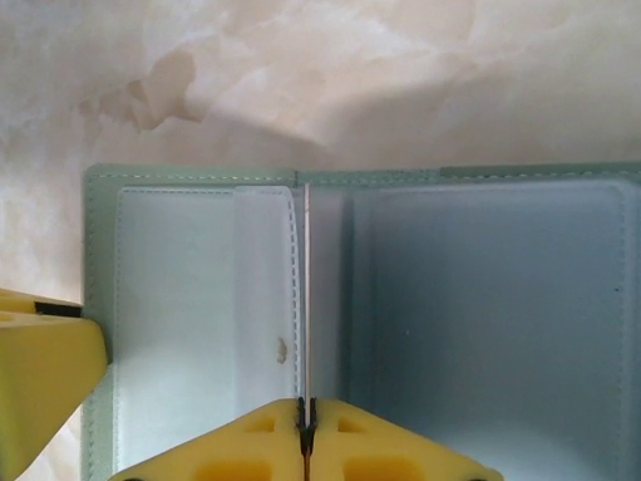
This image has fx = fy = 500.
Distance of the card holder @ (494, 298) from the lens?
Answer: about 10.6 cm
What distance separates the desk @ (55, 47) from the camera?
Answer: about 22.4 cm
I want to know how far point (301, 74) is from the camera.
Answer: about 14.6 cm
Guess how far point (449, 47) is from the lens.
Answer: about 12.0 cm
If you measured from the camera, how much farther would point (28, 212) be than point (413, 392)?
Answer: about 12.5 cm
Point (448, 113): more than 8 cm from the lens or not? Answer yes or no.
Answer: yes
What's the length of the vector from the card holder @ (494, 298) to the desk @ (55, 47)?
Answer: about 22.3 cm
please estimate depth for point (598, 304)
Answer: about 9.5 cm
